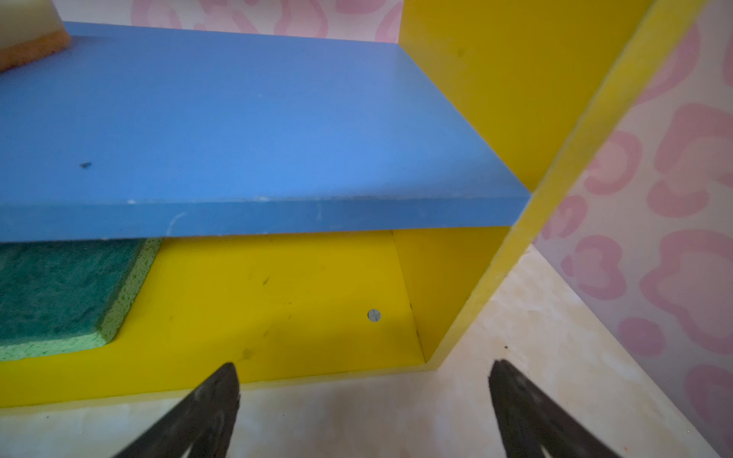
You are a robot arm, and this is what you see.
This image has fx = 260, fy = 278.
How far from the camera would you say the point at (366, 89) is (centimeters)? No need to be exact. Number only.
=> 13
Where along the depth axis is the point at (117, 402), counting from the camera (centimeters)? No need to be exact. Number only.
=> 15
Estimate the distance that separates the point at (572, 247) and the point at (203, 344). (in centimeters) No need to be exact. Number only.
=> 37
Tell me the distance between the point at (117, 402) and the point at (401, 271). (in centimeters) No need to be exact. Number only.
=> 20
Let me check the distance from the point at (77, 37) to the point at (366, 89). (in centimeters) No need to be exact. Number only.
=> 18
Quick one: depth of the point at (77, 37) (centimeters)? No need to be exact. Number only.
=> 16
